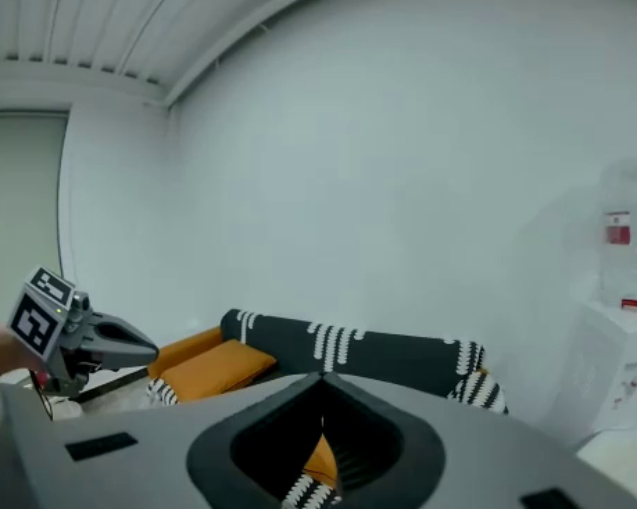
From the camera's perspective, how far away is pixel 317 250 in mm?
1021

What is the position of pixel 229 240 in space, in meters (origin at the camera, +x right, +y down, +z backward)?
(-0.612, -0.100, -1.383)

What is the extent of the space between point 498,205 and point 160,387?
71.26 inches

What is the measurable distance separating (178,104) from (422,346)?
2934mm

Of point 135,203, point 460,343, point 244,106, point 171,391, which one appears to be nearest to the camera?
point 460,343

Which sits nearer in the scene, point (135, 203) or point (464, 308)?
point (464, 308)

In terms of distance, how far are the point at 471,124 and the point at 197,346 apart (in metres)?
1.826

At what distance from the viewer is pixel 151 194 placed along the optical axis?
165.8cm

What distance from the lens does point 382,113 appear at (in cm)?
80.1

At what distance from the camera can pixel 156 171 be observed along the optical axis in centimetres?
168.5

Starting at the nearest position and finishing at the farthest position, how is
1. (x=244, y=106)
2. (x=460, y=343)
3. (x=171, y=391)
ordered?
1. (x=460, y=343)
2. (x=171, y=391)
3. (x=244, y=106)

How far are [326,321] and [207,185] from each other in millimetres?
1352

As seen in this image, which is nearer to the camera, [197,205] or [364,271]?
[364,271]

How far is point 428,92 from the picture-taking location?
68.9 cm

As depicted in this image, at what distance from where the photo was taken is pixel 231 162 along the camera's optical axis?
1.330 m

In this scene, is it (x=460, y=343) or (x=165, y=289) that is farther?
(x=165, y=289)

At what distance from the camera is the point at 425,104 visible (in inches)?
27.71

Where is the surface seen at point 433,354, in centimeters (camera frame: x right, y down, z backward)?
(44.9, 38.4, -69.9)

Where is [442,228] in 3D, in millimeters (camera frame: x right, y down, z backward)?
(466, -105, -724)

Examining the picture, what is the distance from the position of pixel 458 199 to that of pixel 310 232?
0.668 meters

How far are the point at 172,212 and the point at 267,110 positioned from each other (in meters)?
1.392

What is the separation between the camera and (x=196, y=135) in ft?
5.177

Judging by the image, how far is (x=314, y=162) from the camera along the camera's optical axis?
995 mm
